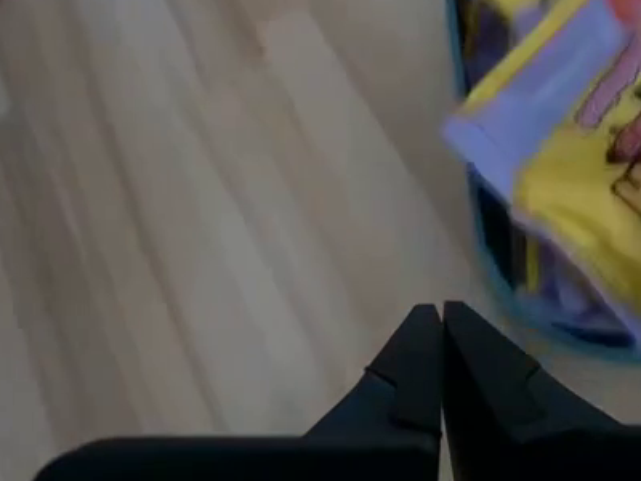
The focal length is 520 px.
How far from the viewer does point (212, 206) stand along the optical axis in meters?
0.189

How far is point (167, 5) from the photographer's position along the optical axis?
217mm

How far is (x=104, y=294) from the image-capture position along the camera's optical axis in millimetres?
188

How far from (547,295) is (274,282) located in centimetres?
9.1

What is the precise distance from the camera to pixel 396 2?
0.198 m

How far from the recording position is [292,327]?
17.2 centimetres

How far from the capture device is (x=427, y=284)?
16.7 cm

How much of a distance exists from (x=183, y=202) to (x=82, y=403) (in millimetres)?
74

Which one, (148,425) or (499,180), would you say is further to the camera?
(148,425)

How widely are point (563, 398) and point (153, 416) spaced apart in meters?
0.143

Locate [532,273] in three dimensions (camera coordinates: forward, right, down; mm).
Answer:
(122, 51, 8)

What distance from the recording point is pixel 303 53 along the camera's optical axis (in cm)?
19.9

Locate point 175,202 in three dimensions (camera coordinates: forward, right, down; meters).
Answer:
(0.192, -0.051, -0.013)

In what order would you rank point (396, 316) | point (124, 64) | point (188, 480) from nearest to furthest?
point (188, 480)
point (396, 316)
point (124, 64)

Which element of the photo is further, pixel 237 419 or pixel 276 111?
pixel 276 111

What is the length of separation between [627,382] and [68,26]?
0.246 metres

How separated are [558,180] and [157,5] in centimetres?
17.8

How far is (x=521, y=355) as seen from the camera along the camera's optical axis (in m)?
0.076

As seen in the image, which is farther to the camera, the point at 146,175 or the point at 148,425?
the point at 146,175

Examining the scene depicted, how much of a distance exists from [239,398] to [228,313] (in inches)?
1.09

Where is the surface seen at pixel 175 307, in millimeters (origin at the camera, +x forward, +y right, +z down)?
(181, -48, 22)

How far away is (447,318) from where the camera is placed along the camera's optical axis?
0.093 metres

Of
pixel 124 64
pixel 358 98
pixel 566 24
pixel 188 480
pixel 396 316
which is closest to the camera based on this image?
pixel 188 480
